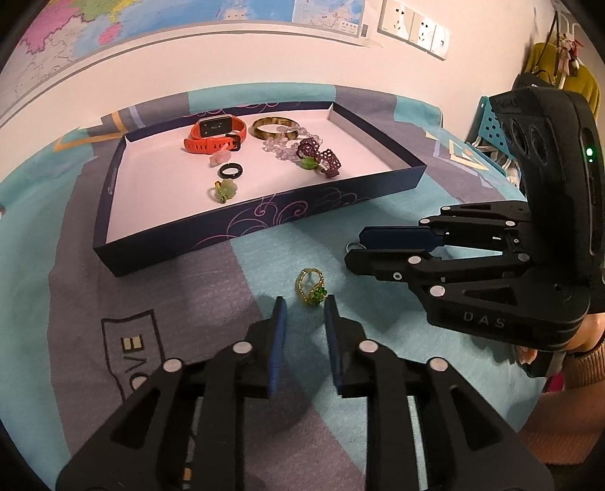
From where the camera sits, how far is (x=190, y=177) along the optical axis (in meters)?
0.192

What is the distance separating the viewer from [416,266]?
0.357 ft

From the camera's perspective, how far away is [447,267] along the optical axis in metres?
0.097

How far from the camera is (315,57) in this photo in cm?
30.6

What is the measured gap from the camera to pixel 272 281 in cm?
14.1

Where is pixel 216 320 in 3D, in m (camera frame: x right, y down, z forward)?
(-0.050, 0.043, 0.119)

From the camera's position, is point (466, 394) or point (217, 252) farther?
point (217, 252)

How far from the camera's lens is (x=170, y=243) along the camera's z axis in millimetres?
128

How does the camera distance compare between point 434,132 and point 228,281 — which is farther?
point 434,132

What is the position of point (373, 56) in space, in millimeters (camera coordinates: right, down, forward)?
(137, -375, 336)

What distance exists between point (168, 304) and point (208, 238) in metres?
0.051

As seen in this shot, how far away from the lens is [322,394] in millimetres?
102

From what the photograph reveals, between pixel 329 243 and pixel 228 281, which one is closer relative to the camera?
pixel 228 281

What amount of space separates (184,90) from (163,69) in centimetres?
5.2

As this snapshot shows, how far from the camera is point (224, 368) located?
0.207 ft

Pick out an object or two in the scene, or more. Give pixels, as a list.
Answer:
- gold beaded ring (311, 287)

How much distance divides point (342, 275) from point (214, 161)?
6.38 inches

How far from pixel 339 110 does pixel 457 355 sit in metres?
0.332
